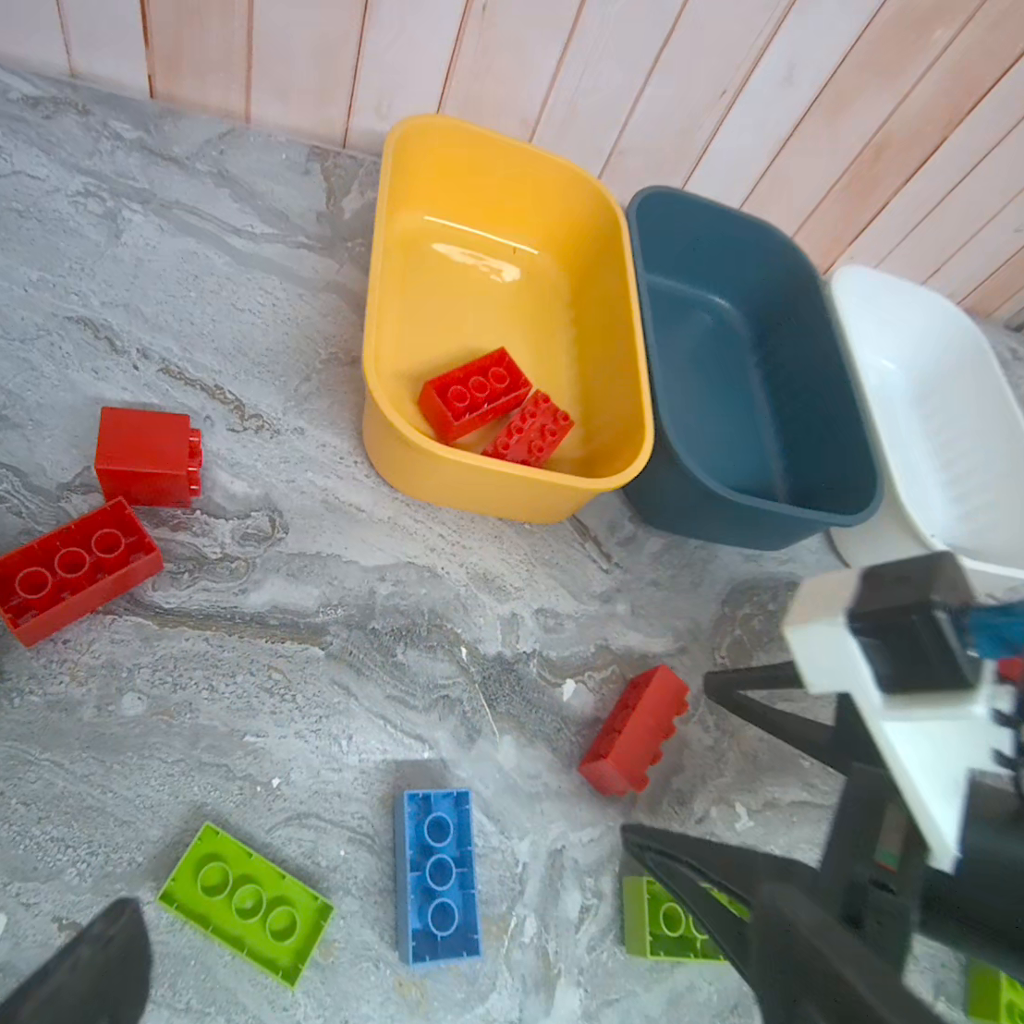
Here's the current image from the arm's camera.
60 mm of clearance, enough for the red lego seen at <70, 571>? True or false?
true
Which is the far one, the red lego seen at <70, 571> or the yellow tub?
yellow tub
